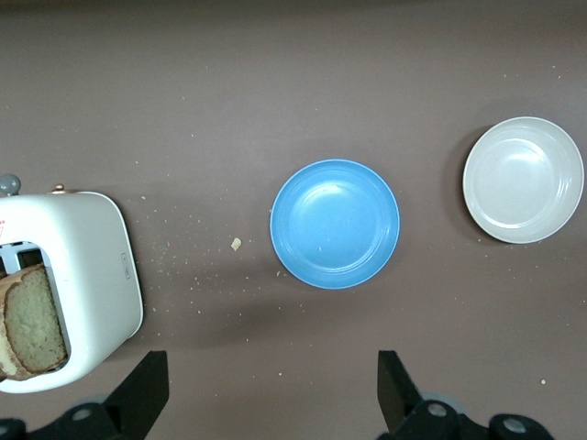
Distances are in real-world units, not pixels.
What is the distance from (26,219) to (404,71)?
0.540 meters

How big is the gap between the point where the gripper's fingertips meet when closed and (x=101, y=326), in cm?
34.4

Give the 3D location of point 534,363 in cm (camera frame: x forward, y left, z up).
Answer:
(60.3, -40.7, -23.9)

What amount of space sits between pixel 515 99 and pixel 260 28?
41.5 centimetres

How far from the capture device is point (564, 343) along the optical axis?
23.72 inches

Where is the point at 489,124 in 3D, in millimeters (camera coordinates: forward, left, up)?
(562, -307, 159)

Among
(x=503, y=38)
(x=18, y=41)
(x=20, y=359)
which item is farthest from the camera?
(x=503, y=38)

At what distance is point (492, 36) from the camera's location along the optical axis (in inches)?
21.67

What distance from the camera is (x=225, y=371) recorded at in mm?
572

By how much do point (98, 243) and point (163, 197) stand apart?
126 millimetres

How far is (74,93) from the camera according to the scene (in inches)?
20.52

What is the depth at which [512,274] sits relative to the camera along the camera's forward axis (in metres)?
0.586

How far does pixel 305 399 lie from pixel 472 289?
33.0 cm

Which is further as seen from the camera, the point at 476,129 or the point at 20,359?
the point at 476,129

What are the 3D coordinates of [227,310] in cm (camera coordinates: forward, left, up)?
(56.3, 11.0, -13.7)

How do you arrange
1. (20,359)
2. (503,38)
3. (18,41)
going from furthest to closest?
(503,38) > (18,41) > (20,359)

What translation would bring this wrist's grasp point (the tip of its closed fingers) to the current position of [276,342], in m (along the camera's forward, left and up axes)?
(0.409, 0.022, -0.129)

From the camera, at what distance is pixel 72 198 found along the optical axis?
0.445m

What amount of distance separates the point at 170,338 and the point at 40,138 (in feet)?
1.179

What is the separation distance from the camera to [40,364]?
0.356 meters

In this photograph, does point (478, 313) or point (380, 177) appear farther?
point (478, 313)

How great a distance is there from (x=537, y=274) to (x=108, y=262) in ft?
2.167

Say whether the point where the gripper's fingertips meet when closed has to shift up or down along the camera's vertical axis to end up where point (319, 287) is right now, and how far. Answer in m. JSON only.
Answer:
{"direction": "down", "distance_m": 0.038}

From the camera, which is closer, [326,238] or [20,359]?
[20,359]

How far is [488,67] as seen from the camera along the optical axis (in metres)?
0.554

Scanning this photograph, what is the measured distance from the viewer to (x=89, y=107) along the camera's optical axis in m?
0.524

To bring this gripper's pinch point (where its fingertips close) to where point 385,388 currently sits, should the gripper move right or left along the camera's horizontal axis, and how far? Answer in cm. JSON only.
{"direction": "right", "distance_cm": 4.5}
